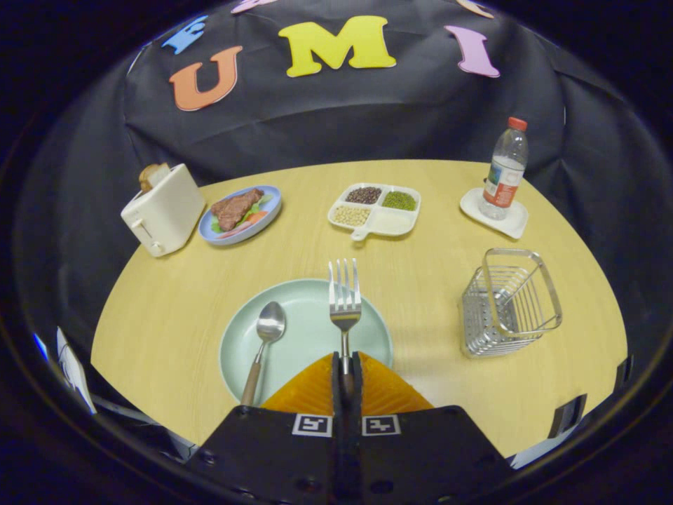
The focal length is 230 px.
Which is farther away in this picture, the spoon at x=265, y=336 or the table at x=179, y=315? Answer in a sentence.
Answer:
Of the pair the spoon at x=265, y=336 and the table at x=179, y=315, the one farther out is the table.
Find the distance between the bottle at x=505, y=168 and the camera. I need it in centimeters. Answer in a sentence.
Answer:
The bottle at x=505, y=168 is at a depth of 26.7 centimeters.
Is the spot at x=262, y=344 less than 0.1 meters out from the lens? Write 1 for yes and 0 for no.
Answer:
0
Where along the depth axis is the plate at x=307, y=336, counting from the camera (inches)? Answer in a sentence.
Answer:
Looking through the camera, the plate at x=307, y=336 is about 9.8 inches away.
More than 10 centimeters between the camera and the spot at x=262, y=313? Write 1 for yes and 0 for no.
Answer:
1
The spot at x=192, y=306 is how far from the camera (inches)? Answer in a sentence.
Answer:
The estimated depth of the spot at x=192, y=306 from the camera is 12.1 inches.
